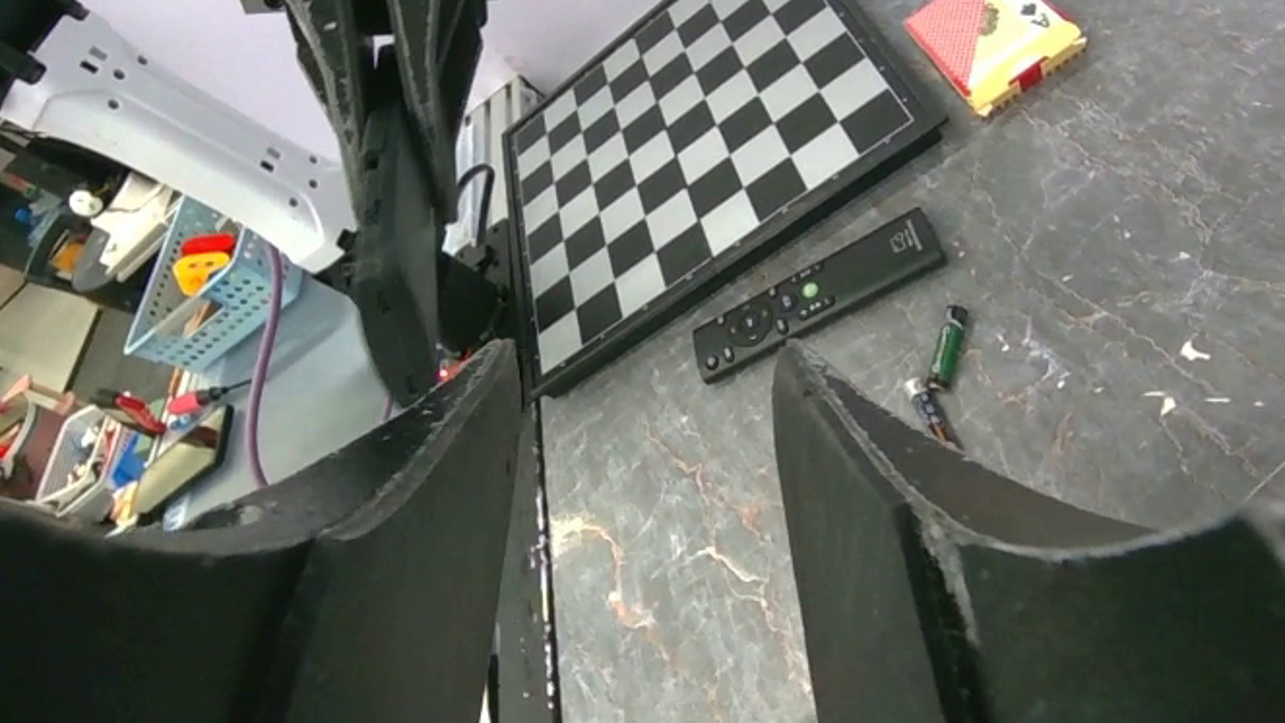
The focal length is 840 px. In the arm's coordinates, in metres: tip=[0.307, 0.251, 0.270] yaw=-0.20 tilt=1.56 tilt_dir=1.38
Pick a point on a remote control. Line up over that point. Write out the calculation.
Remote control: pixel (896, 252)
Spot straight below the gripper: (1053, 655)
Offset right in the picture: about -0.022 m
Offset up in the picture: about 0.199 m
Picture right, in the arm's axes = (cos(yaw), sin(yaw)) = (cos(-0.20), sin(-0.20)) = (0.980, -0.199)
Picture up, in the arm's axes = (-sin(yaw), cos(yaw)) = (0.199, 0.980)
Move = offset right * picture right + offset up * picture up = -0.022 * (0.980, -0.199) + 0.199 * (0.199, 0.980) = (0.018, 0.199) m
Target = tip + move = (0.307, 0.251) + (0.018, 0.199) = (0.325, 0.450) m
Distance to move = sqrt(0.018^2 + 0.199^2) = 0.200 m
Lined up before moving (within 0.02 m)? 0.200 >= 0.02, so no
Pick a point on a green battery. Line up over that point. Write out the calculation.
Green battery: pixel (952, 330)
Spot straight below the gripper: (1053, 655)
Offset right in the picture: about -0.004 m
Offset up in the picture: about 0.146 m
Picture right, in the arm's axes = (cos(yaw), sin(yaw)) = (cos(-0.20), sin(-0.20)) = (0.980, -0.199)
Picture up, in the arm's axes = (-sin(yaw), cos(yaw)) = (0.199, 0.980)
Move = offset right * picture right + offset up * picture up = -0.004 * (0.980, -0.199) + 0.146 * (0.199, 0.980) = (0.025, 0.144) m
Target = tip + move = (0.307, 0.251) + (0.025, 0.144) = (0.332, 0.395) m
Distance to move = sqrt(0.025^2 + 0.144^2) = 0.146 m
Lined up before moving (within 0.02 m)? 0.146 >= 0.02, so no
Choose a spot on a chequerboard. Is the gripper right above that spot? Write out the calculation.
Chequerboard: pixel (741, 111)
Spot straight below the gripper: (1053, 655)
Offset right in the picture: about -0.102 m
Offset up in the picture: about 0.356 m
Picture right, in the arm's axes = (cos(yaw), sin(yaw)) = (cos(-0.20), sin(-0.20)) = (0.980, -0.199)
Picture up, in the arm's axes = (-sin(yaw), cos(yaw)) = (0.199, 0.980)
Move = offset right * picture right + offset up * picture up = -0.102 * (0.980, -0.199) + 0.356 * (0.199, 0.980) = (-0.029, 0.369) m
Target = tip + move = (0.307, 0.251) + (-0.029, 0.369) = (0.278, 0.620) m
Distance to move = sqrt((-0.029)^2 + 0.369^2) = 0.370 m
Lined up (within 0.02 m)? 0.370 >= 0.02, so no
